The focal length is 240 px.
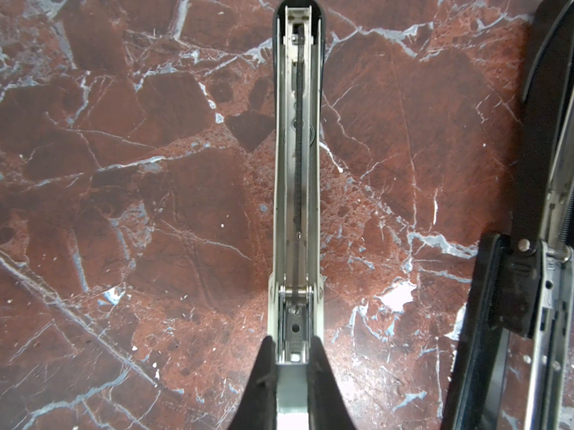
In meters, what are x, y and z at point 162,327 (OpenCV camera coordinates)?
(-0.076, 0.064, 0.150)

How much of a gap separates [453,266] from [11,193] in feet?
0.911

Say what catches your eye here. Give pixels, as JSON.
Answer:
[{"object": "cream stapler", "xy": [295, 167]}]

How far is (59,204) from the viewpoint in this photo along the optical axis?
0.509 feet

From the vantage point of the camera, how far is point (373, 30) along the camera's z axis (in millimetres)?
148

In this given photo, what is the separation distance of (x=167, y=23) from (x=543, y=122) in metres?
0.225

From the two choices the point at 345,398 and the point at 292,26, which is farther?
the point at 345,398

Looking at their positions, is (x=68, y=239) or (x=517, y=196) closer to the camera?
(x=517, y=196)

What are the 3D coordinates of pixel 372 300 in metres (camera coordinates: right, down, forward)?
(0.052, 0.048, 0.144)

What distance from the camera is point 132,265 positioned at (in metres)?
0.152

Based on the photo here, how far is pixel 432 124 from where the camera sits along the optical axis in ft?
0.476

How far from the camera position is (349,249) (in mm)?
146

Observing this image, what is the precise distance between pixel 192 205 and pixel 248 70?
0.282 ft

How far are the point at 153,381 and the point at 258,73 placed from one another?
0.188m

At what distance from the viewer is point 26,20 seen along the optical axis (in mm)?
159

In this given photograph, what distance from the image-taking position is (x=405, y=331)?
0.143 metres

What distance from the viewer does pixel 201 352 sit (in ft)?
0.487
